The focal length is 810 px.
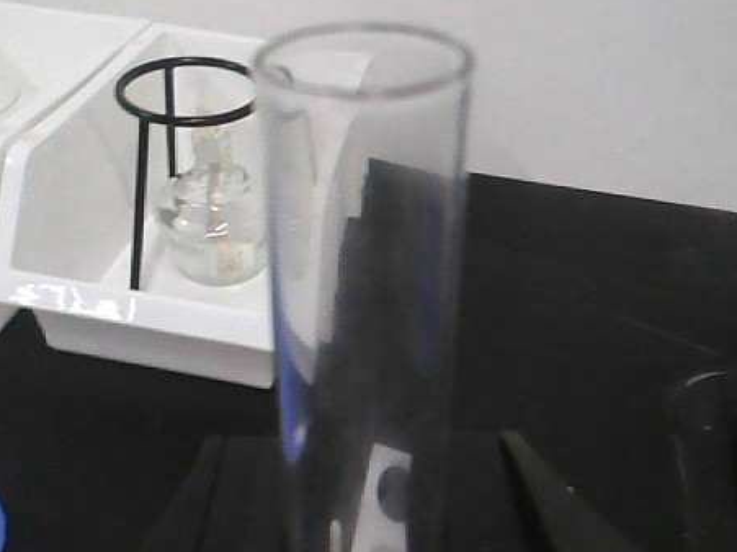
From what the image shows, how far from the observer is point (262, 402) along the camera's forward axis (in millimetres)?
424

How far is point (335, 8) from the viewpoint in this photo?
0.581 meters

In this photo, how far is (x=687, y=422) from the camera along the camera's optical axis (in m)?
0.435

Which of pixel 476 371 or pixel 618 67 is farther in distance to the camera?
pixel 618 67

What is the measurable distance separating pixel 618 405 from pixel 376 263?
390mm

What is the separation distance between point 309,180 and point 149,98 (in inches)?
17.24

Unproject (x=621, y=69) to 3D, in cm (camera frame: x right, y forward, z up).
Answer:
(17.4, 55.8, 14.2)

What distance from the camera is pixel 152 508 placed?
369 mm

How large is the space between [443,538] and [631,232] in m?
0.516

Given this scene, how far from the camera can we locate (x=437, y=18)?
0.567 metres

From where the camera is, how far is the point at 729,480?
1.344 feet

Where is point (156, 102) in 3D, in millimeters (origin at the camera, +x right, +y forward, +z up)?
(-133, 505, 109)

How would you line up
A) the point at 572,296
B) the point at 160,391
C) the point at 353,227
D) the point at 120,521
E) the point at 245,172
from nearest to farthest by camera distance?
the point at 353,227 → the point at 120,521 → the point at 160,391 → the point at 245,172 → the point at 572,296

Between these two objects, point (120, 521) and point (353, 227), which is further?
point (120, 521)

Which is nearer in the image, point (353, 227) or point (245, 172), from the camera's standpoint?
point (353, 227)

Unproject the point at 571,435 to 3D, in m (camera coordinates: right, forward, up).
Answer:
(0.106, 0.422, -0.084)

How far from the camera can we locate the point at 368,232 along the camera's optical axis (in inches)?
3.20

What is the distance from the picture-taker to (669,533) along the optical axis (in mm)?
382

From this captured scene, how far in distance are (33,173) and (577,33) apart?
0.361 metres

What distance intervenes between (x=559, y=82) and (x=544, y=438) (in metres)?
0.274

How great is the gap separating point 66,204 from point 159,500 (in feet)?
0.554

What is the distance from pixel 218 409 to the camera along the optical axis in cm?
42.0

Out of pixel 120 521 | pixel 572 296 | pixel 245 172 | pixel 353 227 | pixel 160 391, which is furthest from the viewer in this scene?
pixel 572 296
